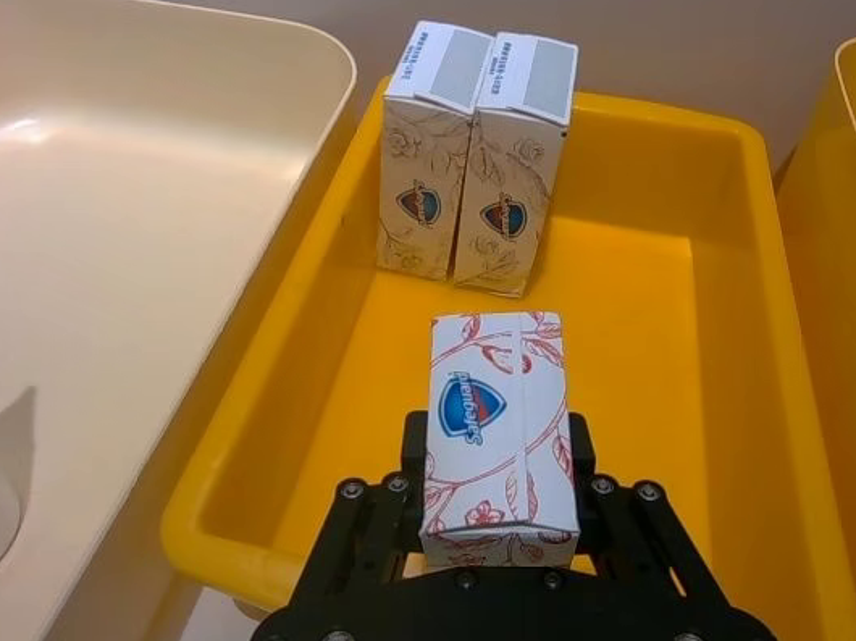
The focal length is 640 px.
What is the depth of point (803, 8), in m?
0.263
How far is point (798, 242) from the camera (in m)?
0.251
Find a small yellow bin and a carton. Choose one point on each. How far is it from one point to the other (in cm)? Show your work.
Small yellow bin: at (664, 275), depth ≈ 32.2 cm
Carton: at (498, 460), depth ≈ 14.7 cm
Gap in the image plane ≈ 10.9 cm
Depth gap = 32.2 − 14.7 = 17.5 cm
Distance = √(gap in the image plane² + depth gap²) = √(10.9² + 17.5²) = 20.6 cm
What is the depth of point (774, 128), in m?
0.304
